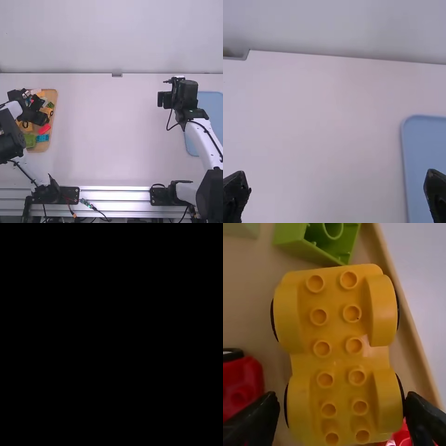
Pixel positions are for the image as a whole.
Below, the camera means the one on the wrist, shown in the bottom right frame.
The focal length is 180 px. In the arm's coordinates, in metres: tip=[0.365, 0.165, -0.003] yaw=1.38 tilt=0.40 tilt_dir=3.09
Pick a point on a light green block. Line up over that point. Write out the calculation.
Light green block: at (295, 242)
Going straight down, the gripper lands at: (340, 402)
Error right in the picture ≈ -0.020 m
Error up in the picture ≈ 0.079 m
Picture right, in the arm's axes = (cos(yaw), sin(yaw)) = (cos(1.38), sin(1.38)) = (0.190, 0.982)
Picture up, in the arm's axes = (-sin(yaw), cos(yaw)) = (-0.982, 0.190)
Move = error right × picture right + error up × picture up = -0.020 × (0.190, 0.982) + 0.079 × (-0.982, 0.190) = (-0.081, -0.005) m
New position = tip + move = (0.365, 0.165) + (-0.081, -0.005) = (0.284, 0.160) m
Distance to move = √((-0.081)² + (-0.005)²) = 0.081 m
Lined up already (within 0.02 m)? 0.081 ≥ 0.02, so no
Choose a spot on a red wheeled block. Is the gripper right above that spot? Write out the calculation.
Red wheeled block: at (223, 395)
Going straight down, the gripper lands at: (340, 402)
Error right in the picture ≈ -0.062 m
Error up in the picture ≈ 0.003 m
Picture right, in the arm's axes = (cos(yaw), sin(yaw)) = (cos(1.38), sin(1.38)) = (0.190, 0.982)
Picture up, in the arm's axes = (-sin(yaw), cos(yaw)) = (-0.982, 0.190)
Move = error right × picture right + error up × picture up = -0.062 × (0.190, 0.982) + 0.003 × (-0.982, 0.190) = (-0.015, -0.060) m
New position = tip + move = (0.365, 0.165) + (-0.015, -0.060) = (0.350, 0.105) m
Distance to move = √((-0.015)² + (-0.060)²) = 0.062 m
Lined up (within 0.02 m)? 0.062 ≥ 0.02, so no
